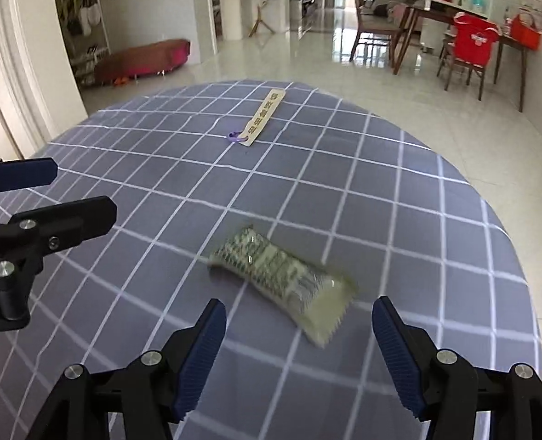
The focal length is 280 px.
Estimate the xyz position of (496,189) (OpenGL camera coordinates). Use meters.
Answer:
(1.163, 0.173, -1.127)

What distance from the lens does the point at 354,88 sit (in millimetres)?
1931

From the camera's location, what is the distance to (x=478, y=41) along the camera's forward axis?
1508 millimetres

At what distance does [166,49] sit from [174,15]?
444mm

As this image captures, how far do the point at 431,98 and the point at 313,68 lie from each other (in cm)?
106.3

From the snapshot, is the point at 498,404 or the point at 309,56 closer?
the point at 498,404

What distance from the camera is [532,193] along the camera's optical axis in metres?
1.096

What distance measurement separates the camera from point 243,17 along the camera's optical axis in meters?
3.188

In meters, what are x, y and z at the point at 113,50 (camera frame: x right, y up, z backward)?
(-1.968, 2.047, -2.598)

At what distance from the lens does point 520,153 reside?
1357 millimetres

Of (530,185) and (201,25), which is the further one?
(201,25)

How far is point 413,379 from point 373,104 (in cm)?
199.0

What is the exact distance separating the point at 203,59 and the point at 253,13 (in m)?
1.439

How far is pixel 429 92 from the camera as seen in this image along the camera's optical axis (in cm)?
193.9

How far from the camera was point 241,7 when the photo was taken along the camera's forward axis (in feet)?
9.954

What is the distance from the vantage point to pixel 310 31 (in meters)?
3.550

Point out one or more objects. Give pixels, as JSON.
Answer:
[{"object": "blue-grey checked tablecloth", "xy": [159, 186]}, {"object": "green snack wrapper", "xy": [283, 279]}, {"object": "table", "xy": [262, 119]}]

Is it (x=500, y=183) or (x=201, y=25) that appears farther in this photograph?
(x=201, y=25)
